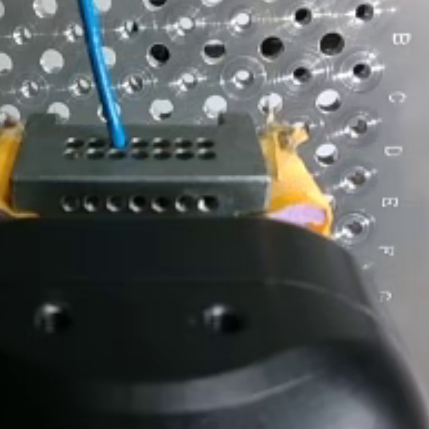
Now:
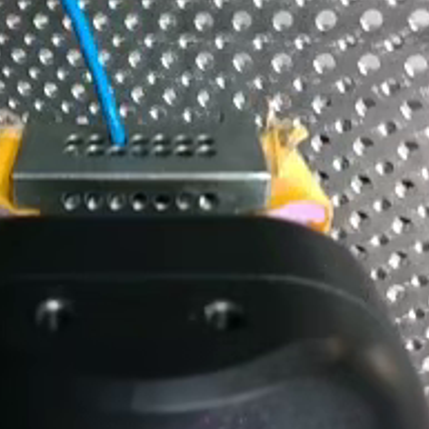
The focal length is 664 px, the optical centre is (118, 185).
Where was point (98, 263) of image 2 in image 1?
on the gripper
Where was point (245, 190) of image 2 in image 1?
moved
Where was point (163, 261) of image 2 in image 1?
on the gripper
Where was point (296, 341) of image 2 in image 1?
on the gripper
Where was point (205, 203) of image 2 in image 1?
moved
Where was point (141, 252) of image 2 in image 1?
on the gripper
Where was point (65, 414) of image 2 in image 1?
on the gripper
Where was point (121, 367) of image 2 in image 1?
on the gripper
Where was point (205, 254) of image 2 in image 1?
on the gripper
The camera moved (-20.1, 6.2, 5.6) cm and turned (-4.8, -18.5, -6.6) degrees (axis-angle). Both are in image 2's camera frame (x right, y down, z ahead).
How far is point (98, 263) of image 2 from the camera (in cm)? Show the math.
Same point in image 1: it moves with the camera, so can't triangulate
Depth ≈ 8.2 cm
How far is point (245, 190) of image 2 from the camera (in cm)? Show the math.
Same point in image 1: it moved, so can't triangulate
Depth ≈ 11.1 cm
